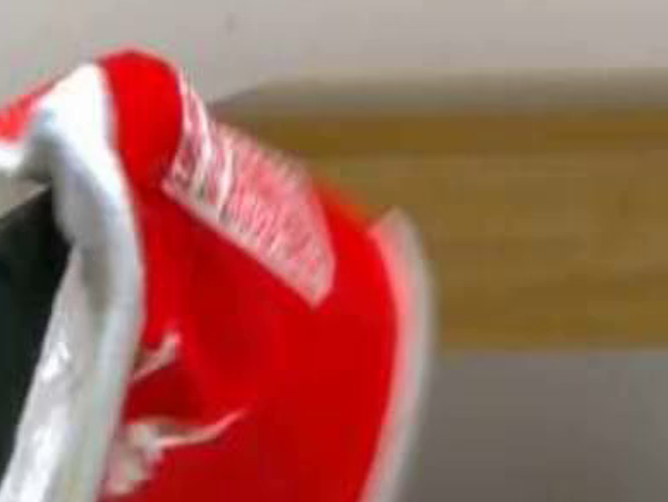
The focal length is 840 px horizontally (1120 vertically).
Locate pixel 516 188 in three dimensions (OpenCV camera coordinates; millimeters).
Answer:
(87, -23, 398)

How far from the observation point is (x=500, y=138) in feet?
1.294

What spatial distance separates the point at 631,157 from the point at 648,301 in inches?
2.11

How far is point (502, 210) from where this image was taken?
40.0cm

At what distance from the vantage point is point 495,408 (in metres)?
0.885

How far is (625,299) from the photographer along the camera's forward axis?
401mm

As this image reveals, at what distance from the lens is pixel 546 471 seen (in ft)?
2.937

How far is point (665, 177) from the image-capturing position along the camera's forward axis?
1.286 ft

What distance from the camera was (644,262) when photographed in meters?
0.398

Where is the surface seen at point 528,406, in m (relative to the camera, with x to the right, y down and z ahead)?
(0.205, 0.122, 0.883)

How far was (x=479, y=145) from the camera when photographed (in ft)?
1.296
